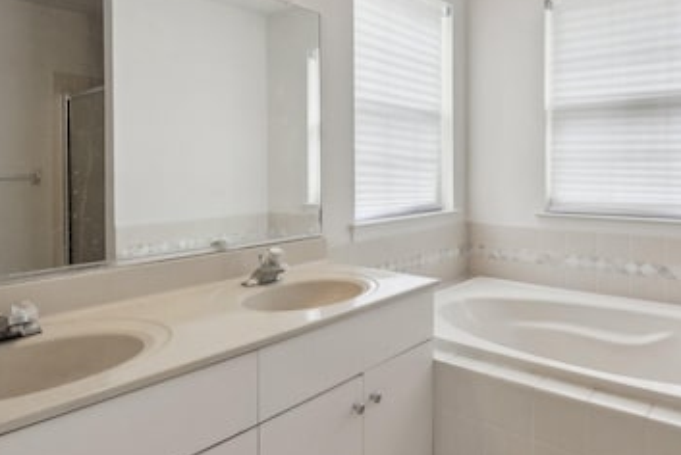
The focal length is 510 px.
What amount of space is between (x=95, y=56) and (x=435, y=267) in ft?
6.27

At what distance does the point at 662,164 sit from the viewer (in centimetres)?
233

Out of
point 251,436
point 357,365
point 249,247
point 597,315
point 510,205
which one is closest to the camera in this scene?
point 251,436

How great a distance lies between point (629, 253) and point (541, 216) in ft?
1.56

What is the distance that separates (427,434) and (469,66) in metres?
2.04

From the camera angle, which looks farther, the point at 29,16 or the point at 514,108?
the point at 514,108

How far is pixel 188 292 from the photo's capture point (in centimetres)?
163

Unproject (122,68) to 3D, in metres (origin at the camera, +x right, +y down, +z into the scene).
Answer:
(-0.63, -0.47, 1.50)

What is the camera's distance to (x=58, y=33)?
1359mm

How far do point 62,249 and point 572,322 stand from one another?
2.17m

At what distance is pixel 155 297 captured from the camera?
157 centimetres

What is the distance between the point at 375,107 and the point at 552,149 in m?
1.06

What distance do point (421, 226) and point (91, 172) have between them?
164 centimetres

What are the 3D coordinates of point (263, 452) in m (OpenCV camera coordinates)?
(-0.17, 0.52, 1.26)

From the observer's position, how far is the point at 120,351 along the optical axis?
1266 mm

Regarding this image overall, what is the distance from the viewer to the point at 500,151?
111 inches

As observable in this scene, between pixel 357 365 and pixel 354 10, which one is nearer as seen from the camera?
pixel 357 365

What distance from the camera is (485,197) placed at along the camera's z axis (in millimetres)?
2927

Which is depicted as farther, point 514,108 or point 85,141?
point 514,108

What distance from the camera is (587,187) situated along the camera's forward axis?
8.45 feet

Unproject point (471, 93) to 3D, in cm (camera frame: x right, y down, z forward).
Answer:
(79, -81, 291)

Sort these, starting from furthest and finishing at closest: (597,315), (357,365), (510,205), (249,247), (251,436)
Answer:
(510,205)
(597,315)
(249,247)
(357,365)
(251,436)

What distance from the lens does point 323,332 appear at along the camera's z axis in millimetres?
1387
